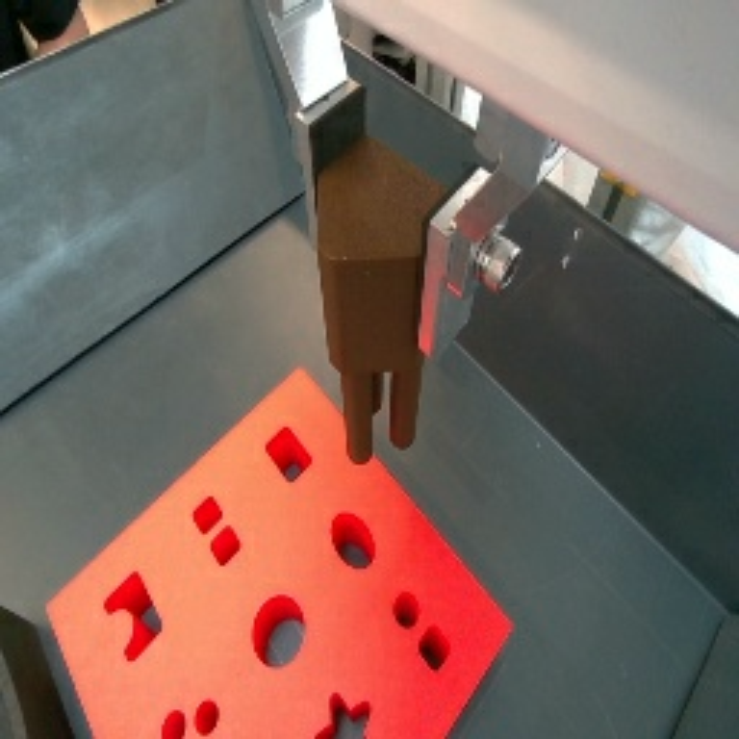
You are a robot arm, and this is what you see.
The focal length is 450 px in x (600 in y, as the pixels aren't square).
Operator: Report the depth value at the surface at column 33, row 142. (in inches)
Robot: ~16 inches
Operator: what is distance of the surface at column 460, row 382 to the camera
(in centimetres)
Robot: ~45 centimetres
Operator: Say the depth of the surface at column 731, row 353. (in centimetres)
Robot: ~29 centimetres
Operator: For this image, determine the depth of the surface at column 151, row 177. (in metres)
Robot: ~0.47 metres
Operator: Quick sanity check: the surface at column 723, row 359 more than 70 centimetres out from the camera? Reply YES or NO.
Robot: NO
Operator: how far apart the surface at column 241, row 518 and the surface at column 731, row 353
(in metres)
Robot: ~0.35 metres
